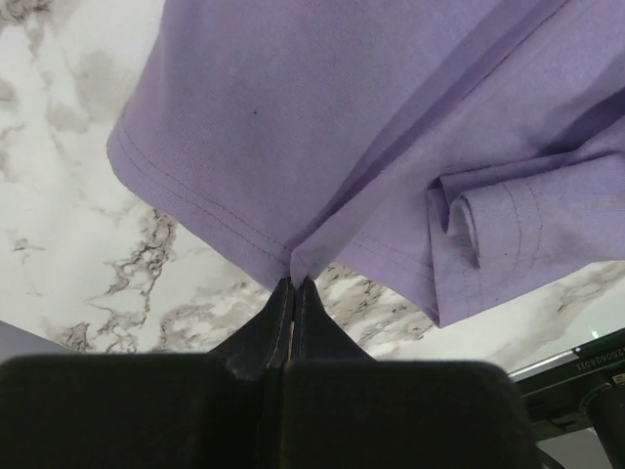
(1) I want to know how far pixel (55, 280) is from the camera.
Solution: 0.218 m
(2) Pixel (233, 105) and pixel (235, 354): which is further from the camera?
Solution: pixel (233, 105)
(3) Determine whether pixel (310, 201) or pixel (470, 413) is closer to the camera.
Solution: pixel (470, 413)
